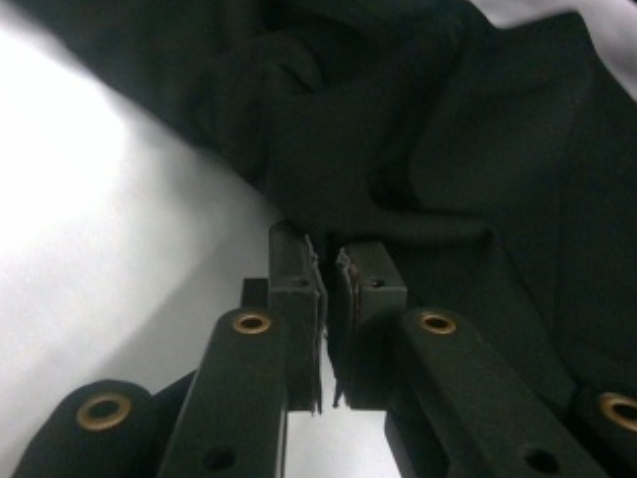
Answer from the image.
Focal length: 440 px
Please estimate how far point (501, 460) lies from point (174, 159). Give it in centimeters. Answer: 14.5
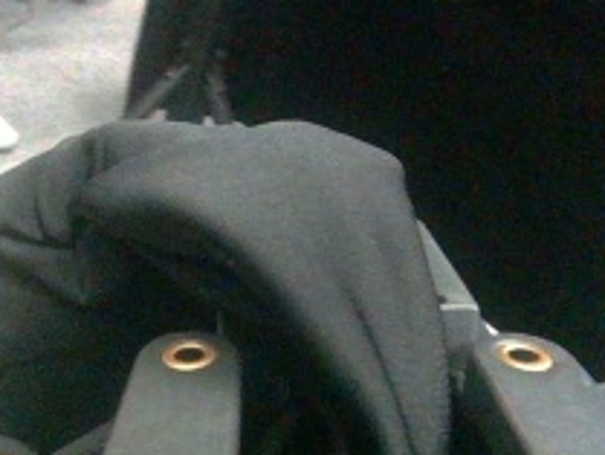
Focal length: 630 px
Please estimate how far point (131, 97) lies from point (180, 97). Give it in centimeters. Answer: 13.0
